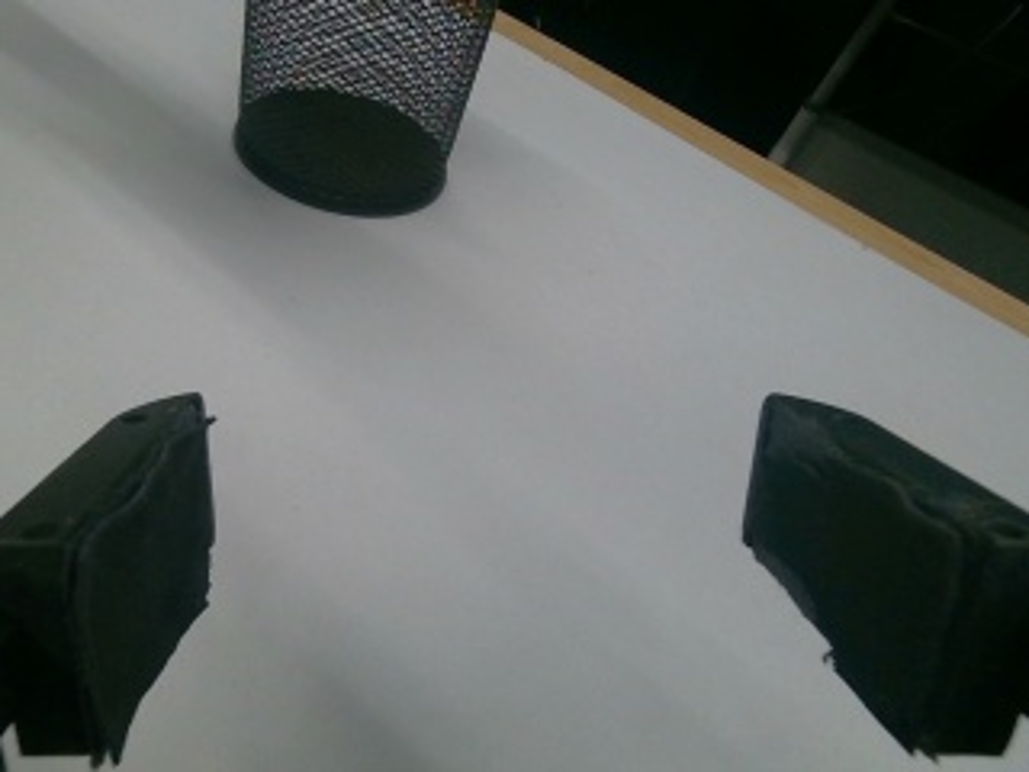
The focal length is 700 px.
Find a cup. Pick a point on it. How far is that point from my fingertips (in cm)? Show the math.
Where the fingertips would meet: pixel (475, 426), depth ≈ 11.2 cm
Cup: pixel (361, 98), depth ≈ 22.9 cm
Ahead = object depth − fingertip depth = 22.9 − 11.2 = 11.7 cm
Right of the fingertips ≈ -2.8 cm
Down from the fingertips ≈ -10.1 cm
Distance = √(ahead² + right² + down²) = √(11.7² + (-2.8)² + (-10.1)²) = 15.7 cm
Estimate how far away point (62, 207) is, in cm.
21.6
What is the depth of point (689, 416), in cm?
22.2
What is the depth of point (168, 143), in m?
0.254
